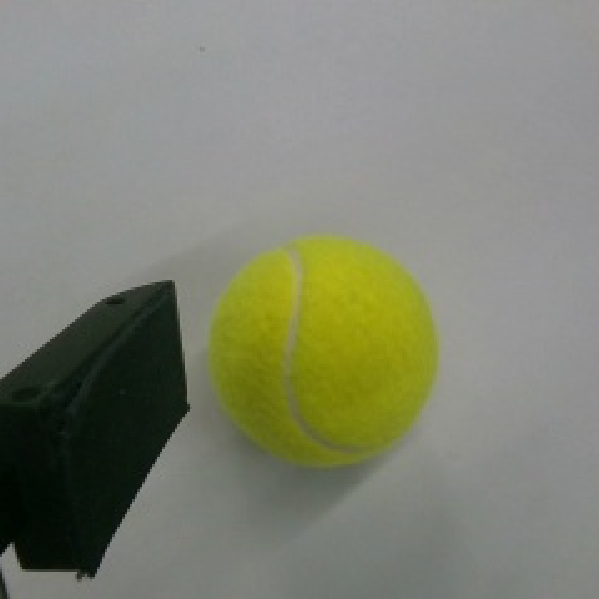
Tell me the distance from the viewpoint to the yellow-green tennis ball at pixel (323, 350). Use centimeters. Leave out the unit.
13.1

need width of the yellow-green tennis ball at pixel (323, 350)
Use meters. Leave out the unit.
0.060

